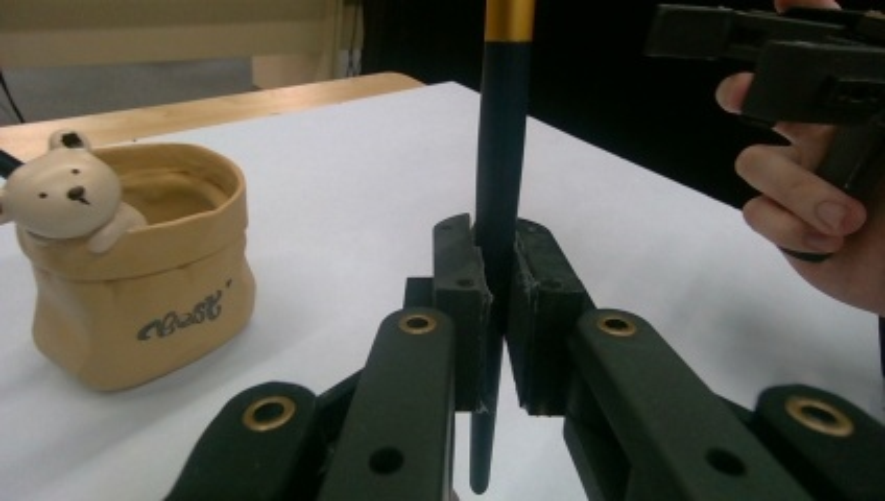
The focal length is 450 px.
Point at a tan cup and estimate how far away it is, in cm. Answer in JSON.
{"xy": [145, 303], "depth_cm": 16.6}
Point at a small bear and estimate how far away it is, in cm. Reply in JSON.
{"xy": [63, 203], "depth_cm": 13.0}
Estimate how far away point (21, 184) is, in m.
0.127
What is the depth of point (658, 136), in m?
1.049
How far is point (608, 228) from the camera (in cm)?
37.6
